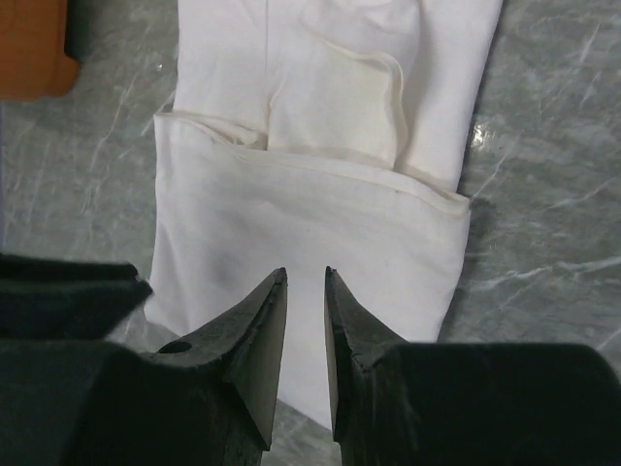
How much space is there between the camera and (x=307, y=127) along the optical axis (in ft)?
0.855

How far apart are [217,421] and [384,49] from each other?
226 mm

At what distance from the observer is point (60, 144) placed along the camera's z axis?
17.76 inches

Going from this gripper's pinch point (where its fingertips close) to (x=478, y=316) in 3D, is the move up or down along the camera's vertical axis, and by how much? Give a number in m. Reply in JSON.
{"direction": "down", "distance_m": 0.033}

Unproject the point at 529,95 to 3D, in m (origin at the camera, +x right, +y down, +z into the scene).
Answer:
(0.111, -0.071, 0.198)

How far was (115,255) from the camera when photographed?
41.8 centimetres

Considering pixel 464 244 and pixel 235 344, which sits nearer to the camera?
pixel 235 344

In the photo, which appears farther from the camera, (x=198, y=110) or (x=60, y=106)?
(x=60, y=106)

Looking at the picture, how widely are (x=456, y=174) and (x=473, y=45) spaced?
0.070 meters

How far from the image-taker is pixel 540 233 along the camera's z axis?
0.667ft

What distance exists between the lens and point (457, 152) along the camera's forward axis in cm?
21.8

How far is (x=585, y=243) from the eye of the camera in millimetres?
193

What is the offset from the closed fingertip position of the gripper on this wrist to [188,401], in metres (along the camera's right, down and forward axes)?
(-0.012, 0.004, -0.099)

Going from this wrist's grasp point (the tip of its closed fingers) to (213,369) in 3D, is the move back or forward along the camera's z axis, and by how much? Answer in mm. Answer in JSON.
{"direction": "back", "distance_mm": 93}

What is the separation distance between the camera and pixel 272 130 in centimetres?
27.2

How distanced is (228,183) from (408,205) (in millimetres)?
144

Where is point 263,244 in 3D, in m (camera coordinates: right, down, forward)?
(-0.042, 0.010, 0.289)

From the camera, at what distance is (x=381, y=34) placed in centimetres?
22.9

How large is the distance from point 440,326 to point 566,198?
101 millimetres

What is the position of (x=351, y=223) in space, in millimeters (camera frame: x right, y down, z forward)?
(22, -5, 249)

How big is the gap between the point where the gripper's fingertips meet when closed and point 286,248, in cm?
12.9

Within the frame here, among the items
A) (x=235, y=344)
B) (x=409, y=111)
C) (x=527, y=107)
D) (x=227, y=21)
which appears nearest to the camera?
(x=235, y=344)

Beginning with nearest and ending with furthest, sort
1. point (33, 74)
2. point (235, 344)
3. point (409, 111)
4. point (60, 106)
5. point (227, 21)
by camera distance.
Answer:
1. point (235, 344)
2. point (409, 111)
3. point (227, 21)
4. point (33, 74)
5. point (60, 106)

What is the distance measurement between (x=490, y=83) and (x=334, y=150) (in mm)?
99

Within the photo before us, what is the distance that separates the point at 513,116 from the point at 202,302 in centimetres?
28.0

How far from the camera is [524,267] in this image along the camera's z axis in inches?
8.25

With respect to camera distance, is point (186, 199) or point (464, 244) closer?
point (464, 244)
